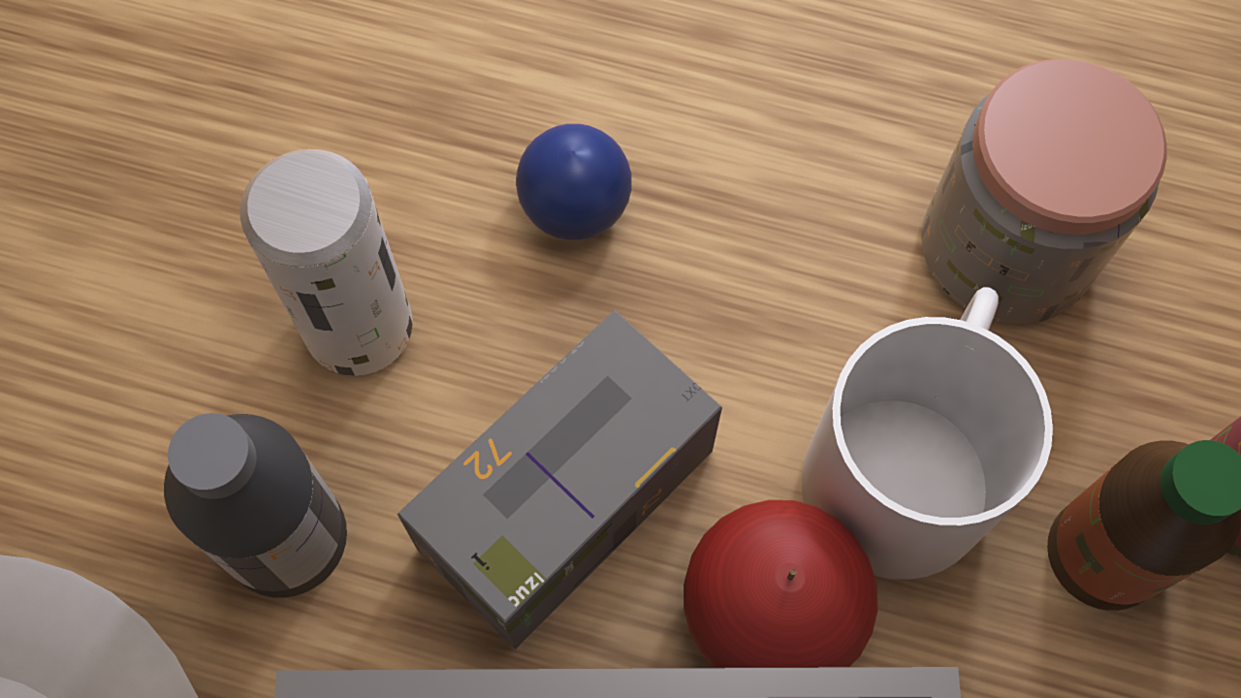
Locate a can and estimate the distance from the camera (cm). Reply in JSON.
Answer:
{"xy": [328, 259], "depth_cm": 55.8}

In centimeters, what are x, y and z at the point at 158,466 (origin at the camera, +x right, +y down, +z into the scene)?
(-21.8, 5.6, 66.2)

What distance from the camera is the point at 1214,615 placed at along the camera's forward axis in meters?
0.64

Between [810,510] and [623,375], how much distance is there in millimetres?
98

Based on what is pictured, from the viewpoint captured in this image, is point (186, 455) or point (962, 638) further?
point (962, 638)

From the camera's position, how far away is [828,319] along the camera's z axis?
0.69 m

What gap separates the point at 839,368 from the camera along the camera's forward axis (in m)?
0.68

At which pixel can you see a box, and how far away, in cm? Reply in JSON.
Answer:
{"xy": [562, 477], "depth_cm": 59.2}

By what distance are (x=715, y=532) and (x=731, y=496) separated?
6.7 centimetres

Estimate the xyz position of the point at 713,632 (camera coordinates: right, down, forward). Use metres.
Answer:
(0.038, 0.117, 0.577)

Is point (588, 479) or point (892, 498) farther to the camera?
point (892, 498)

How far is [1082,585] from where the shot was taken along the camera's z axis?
2.048 feet

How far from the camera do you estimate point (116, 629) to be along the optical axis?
0.62 m

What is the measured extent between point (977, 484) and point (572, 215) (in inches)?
8.99

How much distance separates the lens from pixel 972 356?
600mm

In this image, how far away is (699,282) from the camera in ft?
2.29

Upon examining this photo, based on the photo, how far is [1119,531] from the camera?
564mm

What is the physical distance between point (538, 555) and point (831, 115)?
0.29m

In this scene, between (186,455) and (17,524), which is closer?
(186,455)
